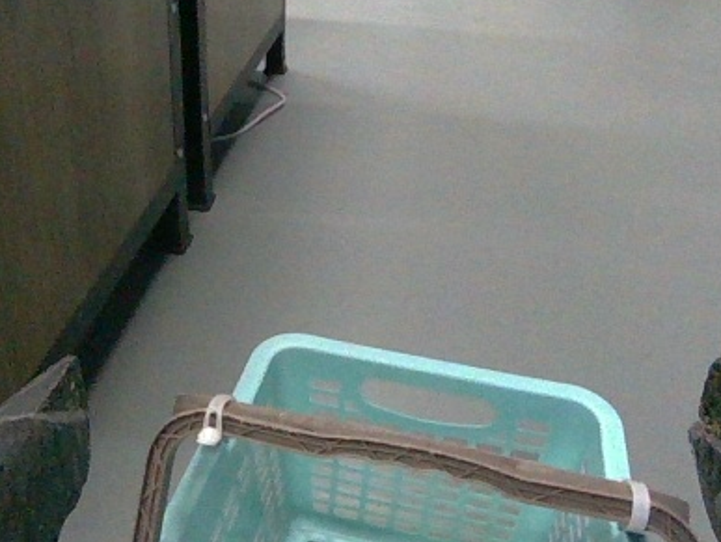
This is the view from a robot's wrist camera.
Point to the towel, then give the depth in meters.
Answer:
I can't see the towel here.
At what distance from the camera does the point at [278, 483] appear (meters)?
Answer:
Seen from the camera, the point at [278, 483] lies at a depth of 0.629 metres.
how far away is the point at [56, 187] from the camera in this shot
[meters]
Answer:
The camera sees the point at [56, 187] at a depth of 0.664 metres.
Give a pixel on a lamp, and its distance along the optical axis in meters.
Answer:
I don't see the lamp anywhere in the frame.
